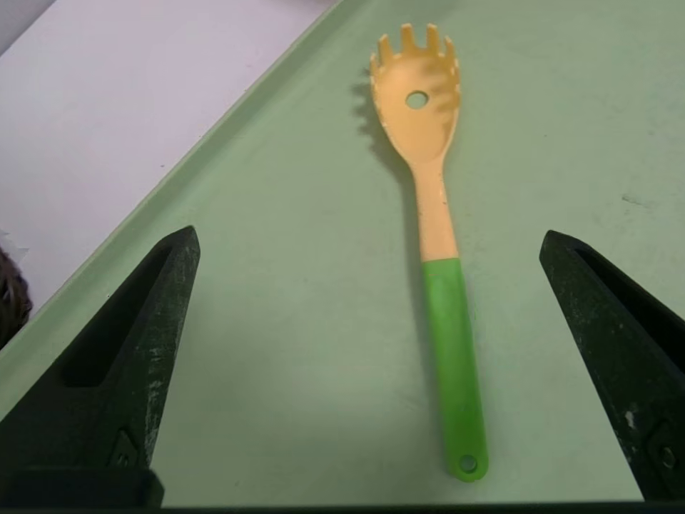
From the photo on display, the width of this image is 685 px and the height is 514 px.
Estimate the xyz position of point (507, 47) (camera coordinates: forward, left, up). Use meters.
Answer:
(0.200, -0.072, 0.091)

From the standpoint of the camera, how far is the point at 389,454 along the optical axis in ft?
0.549

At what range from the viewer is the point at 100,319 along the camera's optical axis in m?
0.085

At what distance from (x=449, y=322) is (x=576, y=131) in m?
0.094

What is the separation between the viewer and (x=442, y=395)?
159 millimetres

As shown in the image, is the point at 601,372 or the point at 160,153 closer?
the point at 601,372

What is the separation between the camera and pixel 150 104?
0.243 meters

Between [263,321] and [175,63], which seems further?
[175,63]

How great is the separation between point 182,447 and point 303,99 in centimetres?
16.2

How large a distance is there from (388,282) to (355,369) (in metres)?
0.037

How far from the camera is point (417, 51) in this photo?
19.9 cm

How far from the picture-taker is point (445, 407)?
6.18 inches

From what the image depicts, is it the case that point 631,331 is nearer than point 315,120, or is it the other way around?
point 631,331

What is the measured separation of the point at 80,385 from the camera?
7.4cm

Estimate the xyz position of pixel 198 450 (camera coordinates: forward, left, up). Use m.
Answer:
(0.184, 0.059, -0.078)

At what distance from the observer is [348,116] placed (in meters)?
0.209

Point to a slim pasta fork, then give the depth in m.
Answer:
(442,249), 0.170 m

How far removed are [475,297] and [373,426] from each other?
0.203 ft
